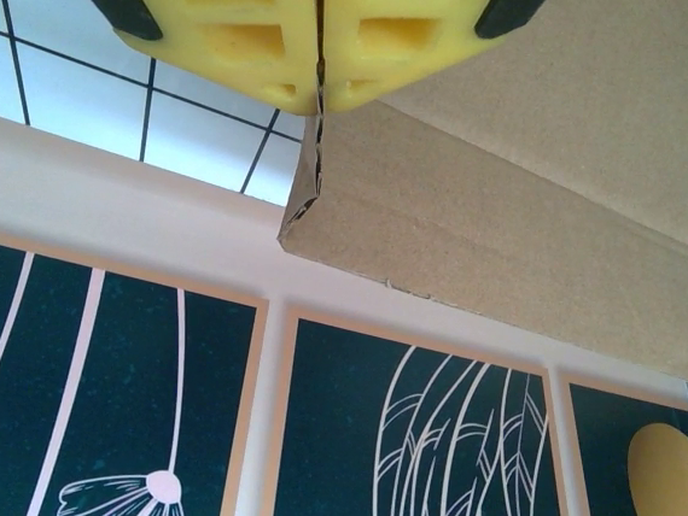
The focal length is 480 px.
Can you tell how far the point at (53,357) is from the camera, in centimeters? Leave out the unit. 36.8
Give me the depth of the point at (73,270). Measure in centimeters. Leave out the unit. 40.2
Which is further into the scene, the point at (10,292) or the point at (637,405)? point at (637,405)
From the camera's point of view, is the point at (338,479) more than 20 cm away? yes
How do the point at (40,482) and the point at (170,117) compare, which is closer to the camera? point at (40,482)
